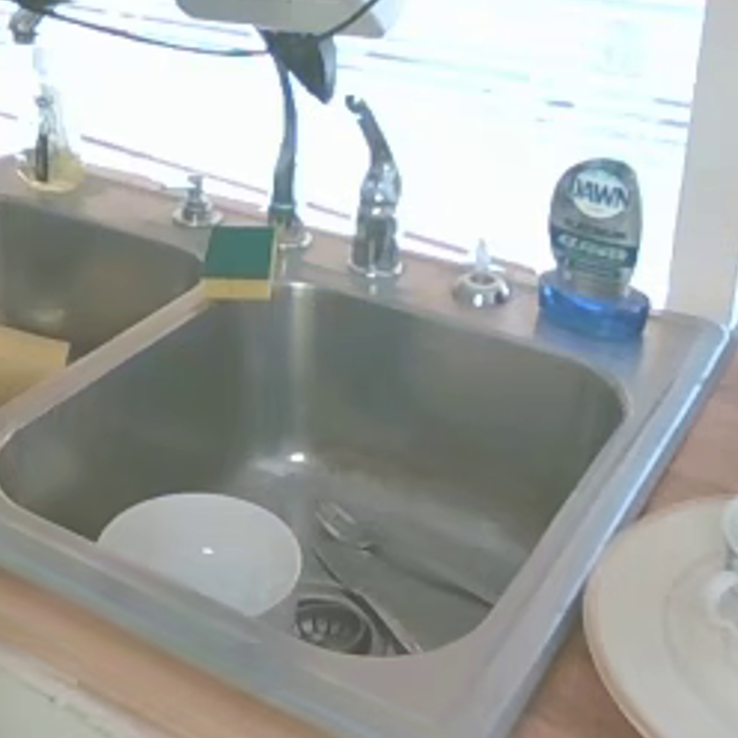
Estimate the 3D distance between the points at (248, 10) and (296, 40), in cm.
4.5
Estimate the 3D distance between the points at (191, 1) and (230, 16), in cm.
3.6
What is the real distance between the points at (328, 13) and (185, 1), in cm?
14.2
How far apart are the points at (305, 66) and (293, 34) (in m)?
0.038
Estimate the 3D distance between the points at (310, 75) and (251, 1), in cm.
8.9
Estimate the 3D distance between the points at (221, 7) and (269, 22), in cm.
4.4
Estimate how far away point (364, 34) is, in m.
0.853
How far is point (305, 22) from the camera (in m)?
0.880
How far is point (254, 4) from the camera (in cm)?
89.5
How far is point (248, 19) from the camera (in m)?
0.916
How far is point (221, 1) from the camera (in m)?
0.915
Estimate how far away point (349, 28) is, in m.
0.857
